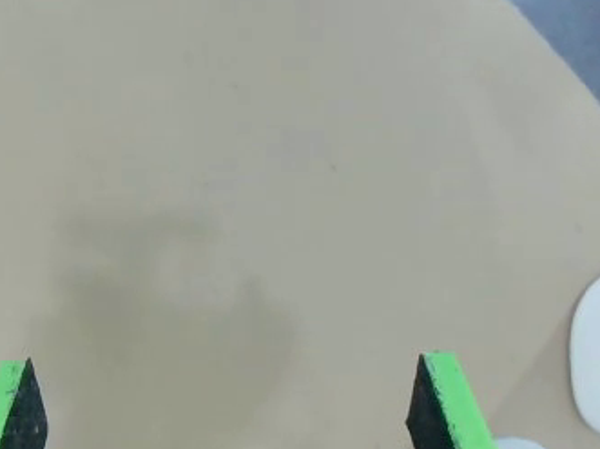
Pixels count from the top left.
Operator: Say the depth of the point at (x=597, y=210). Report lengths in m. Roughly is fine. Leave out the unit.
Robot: 0.49
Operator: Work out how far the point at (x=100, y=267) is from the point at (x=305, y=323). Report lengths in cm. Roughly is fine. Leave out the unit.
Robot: 14
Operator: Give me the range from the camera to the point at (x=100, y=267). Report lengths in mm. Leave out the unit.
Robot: 397
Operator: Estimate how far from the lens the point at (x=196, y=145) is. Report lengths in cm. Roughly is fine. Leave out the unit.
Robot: 42
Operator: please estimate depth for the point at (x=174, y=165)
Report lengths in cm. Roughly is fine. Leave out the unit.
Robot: 41
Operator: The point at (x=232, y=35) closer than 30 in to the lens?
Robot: yes
